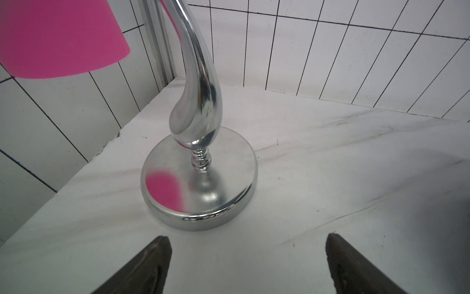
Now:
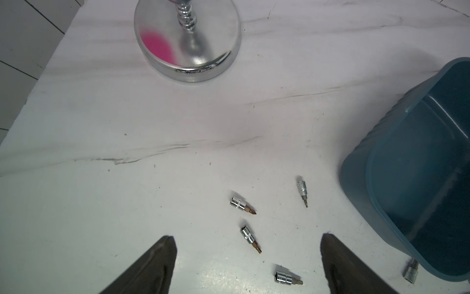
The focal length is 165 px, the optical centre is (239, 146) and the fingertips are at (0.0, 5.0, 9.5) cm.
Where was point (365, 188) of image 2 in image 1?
out of view
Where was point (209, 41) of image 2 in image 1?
[223, 176]
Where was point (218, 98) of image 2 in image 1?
[244, 246]
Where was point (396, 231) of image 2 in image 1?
out of view
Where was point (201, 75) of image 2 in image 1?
[216, 219]
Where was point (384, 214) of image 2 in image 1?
out of view
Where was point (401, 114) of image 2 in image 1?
out of view
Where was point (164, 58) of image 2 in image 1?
[171, 206]
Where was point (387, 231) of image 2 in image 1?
out of view
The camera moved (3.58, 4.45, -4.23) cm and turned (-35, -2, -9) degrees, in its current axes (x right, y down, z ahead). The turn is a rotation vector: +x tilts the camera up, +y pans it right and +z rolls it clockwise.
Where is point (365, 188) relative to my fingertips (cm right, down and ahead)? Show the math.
Same point in image 1: out of view, so can't triangulate
Depth by eye: about 17.8 cm
Right of the camera: about 13.6 cm
Down from the camera: about 4.2 cm
From the fingertips = (right, down, depth) - fingertips = (13.6, 4.2, 17.8) - (0.0, 5.0, 9.5) = (13.6, -0.8, 8.3) cm
Between the fingers? no
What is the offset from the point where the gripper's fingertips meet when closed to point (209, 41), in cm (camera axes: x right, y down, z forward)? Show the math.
Same point in image 1: (223, 176)
Lens distortion: small, but non-square pixels can throw off triangulation
Depth by eye: about 22.9 cm
Right of the camera: about -4.3 cm
Down from the camera: about -13.8 cm
From the fingertips = (right, down, depth) - fingertips = (-4.3, -13.8, 22.9) - (0.0, 5.0, 9.5) = (-4.3, -18.8, 13.4) cm
Between the fingers? no
